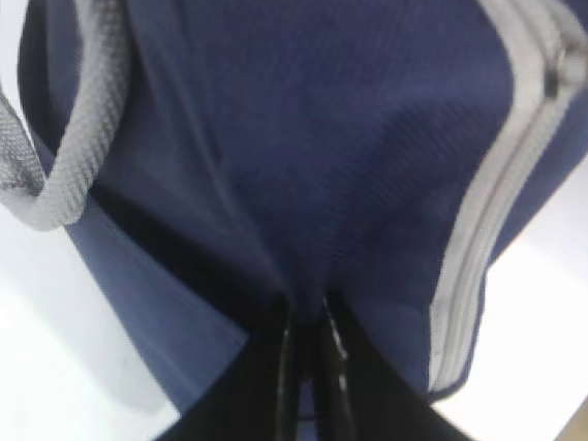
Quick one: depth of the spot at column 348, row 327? 9.8 centimetres from the camera.
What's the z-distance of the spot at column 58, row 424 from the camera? The camera is 26.4 centimetres from the spot at column 58, row 424.
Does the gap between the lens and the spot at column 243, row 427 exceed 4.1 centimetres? yes
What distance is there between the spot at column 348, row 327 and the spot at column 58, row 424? It's about 22.5 centimetres.
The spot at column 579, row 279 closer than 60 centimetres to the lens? yes
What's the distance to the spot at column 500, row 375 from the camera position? Roughly 32.8 centimetres from the viewpoint.
